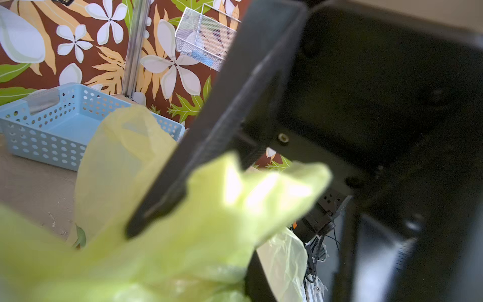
Prompt: how far is the light-blue basket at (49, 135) in front of gripper along the direction its pointing
A: 21.8 cm B: 38.3 cm
Response: A: 21.8 cm

Prompt: does the tool need to go right to center on the light-blue basket
A: Yes B: No
Response: B: No

